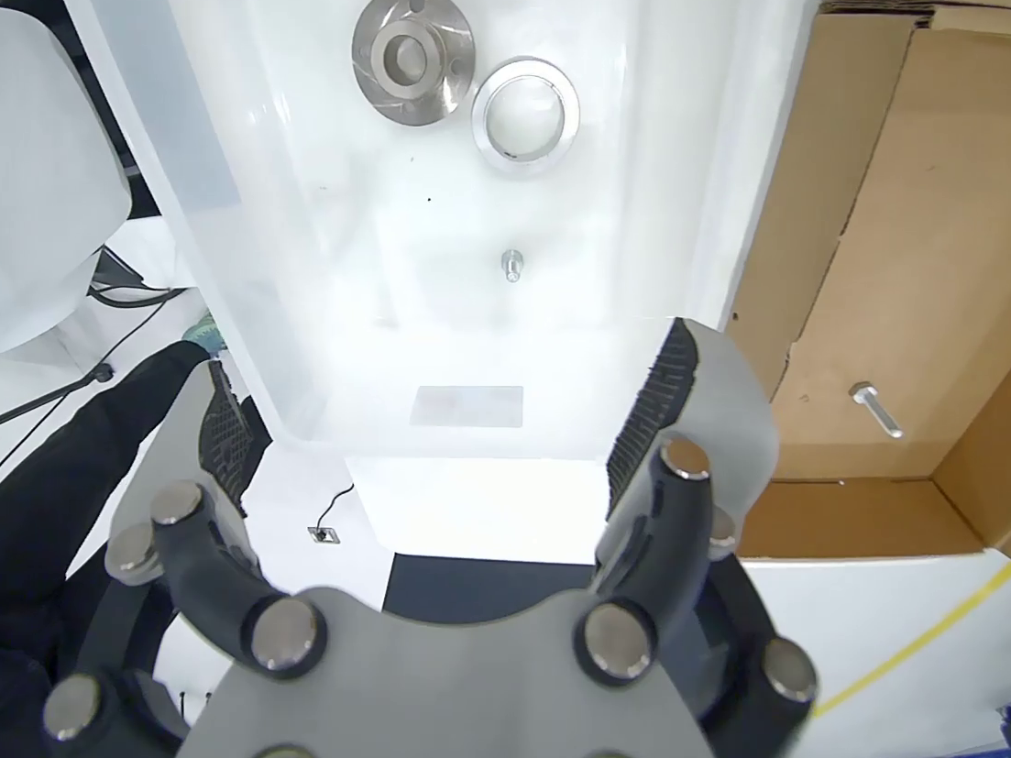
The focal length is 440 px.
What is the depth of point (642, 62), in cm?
19.3
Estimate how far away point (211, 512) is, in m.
0.078
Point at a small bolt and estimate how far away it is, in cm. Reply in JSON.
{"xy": [513, 266], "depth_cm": 25.0}
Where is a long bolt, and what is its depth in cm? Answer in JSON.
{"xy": [876, 410], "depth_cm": 26.7}
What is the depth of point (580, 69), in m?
0.197
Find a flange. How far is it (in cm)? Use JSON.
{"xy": [414, 53], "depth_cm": 18.8}
